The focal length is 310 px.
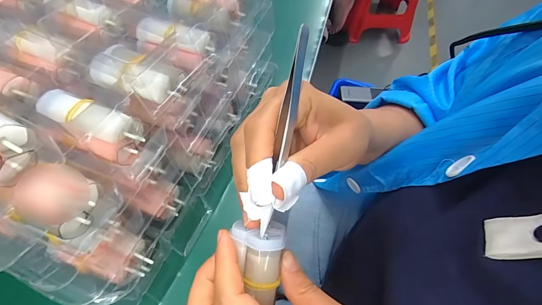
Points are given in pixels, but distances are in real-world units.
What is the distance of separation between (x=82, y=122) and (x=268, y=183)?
131mm

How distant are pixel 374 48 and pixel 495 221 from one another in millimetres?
1562

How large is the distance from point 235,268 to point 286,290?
3.9cm

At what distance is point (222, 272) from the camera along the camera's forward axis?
16.7 cm

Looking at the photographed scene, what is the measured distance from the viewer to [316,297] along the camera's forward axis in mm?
182

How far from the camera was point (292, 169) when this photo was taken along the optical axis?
17.5cm

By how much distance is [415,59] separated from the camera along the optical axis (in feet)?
5.30

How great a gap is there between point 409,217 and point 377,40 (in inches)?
61.18

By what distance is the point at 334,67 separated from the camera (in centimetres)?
156.0

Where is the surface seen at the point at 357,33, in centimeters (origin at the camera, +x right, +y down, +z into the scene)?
(42.9, -59.0, 152.2)

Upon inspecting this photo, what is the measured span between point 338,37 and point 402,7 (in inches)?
19.23

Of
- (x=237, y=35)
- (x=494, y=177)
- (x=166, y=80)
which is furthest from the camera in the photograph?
(x=237, y=35)

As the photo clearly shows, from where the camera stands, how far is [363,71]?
1.61 meters

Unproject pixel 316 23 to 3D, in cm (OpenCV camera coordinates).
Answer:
(17.2, -48.9, 115.9)

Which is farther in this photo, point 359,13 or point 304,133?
point 359,13

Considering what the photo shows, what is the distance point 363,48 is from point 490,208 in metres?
1.53

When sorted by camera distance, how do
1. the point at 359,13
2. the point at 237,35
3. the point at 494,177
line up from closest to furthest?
the point at 494,177
the point at 237,35
the point at 359,13

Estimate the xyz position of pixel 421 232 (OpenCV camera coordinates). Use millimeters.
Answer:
(104, 55, 211)

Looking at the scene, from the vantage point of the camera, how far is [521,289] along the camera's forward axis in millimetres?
160

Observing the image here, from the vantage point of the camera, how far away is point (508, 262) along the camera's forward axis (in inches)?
6.65

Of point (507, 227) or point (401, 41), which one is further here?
point (401, 41)

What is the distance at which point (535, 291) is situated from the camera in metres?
0.15

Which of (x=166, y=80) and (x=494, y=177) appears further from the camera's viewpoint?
(x=166, y=80)
